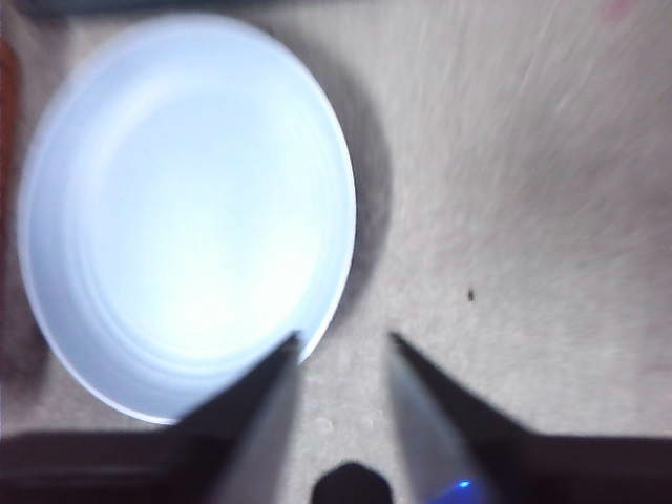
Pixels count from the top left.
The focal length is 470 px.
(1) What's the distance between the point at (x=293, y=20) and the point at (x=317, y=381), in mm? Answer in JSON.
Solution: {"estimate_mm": 182}
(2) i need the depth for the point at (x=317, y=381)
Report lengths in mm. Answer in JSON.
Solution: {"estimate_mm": 232}
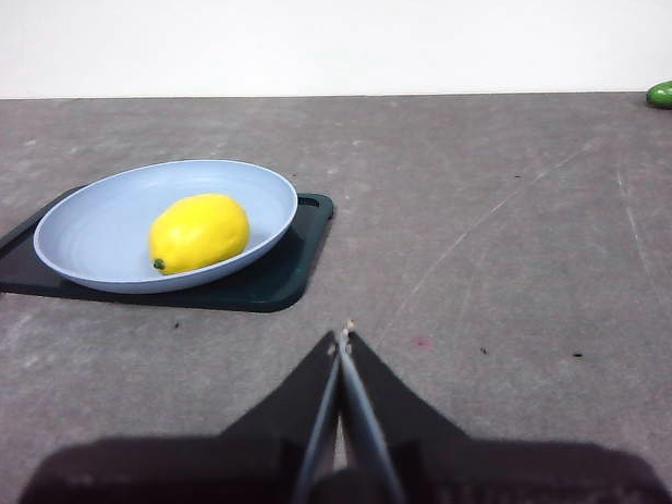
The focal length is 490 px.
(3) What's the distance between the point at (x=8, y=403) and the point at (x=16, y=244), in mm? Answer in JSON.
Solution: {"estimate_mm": 187}
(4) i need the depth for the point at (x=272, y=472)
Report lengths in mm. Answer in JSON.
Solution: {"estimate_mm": 54}
